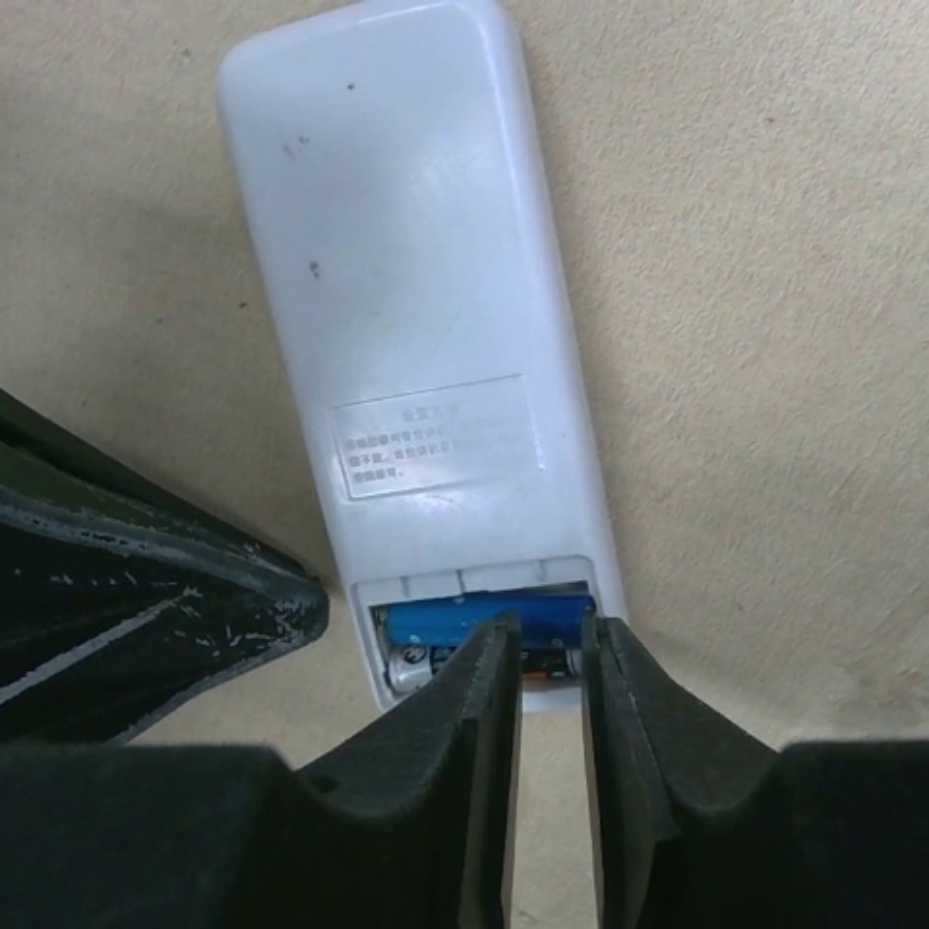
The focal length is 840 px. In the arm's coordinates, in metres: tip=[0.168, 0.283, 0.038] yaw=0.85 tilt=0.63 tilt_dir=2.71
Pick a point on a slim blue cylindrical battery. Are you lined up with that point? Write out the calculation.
Slim blue cylindrical battery: at (428, 624)
Where the gripper would land, going straight down: (564, 603)
Offset right in the picture ≈ -0.027 m
Offset up in the picture ≈ -0.007 m
Picture right, in the arm's axes = (cos(yaw), sin(yaw)) = (cos(0.85), sin(0.85)) = (0.660, 0.751)
Picture up, in the arm's axes = (-sin(yaw), cos(yaw)) = (-0.751, 0.660)
Move = offset right × picture right + offset up × picture up = -0.027 × (0.660, 0.751) + (-0.007) × (-0.751, 0.660) = (-0.013, -0.025) m
Goal = tip + move = (0.168, 0.283) + (-0.013, -0.025) = (0.155, 0.258) m
Length of the move = √((-0.013)² + (-0.025)²) = 0.028 m
Lined up (within 0.02 m)? 0.028 ≥ 0.02, so no
